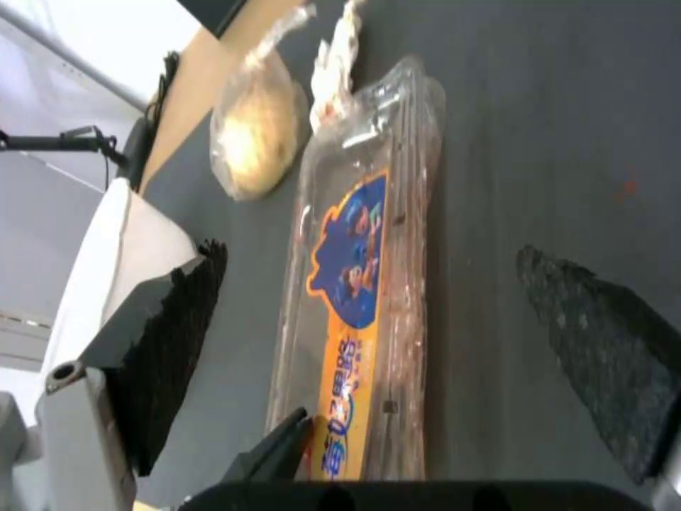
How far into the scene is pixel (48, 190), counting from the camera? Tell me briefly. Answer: Somewhere near 99.8 cm.
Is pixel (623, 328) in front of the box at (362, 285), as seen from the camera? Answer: Yes.
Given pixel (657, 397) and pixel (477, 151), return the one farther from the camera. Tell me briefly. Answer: The farther one is pixel (477, 151).
